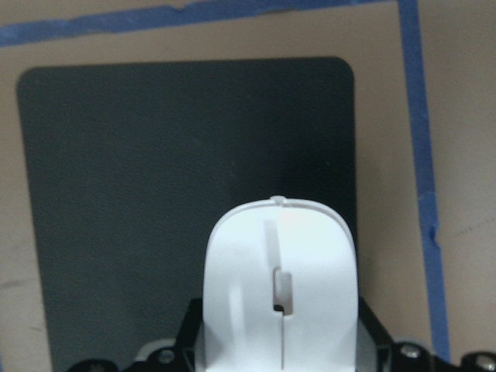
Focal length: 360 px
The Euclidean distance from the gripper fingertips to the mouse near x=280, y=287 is 0.039 metres.
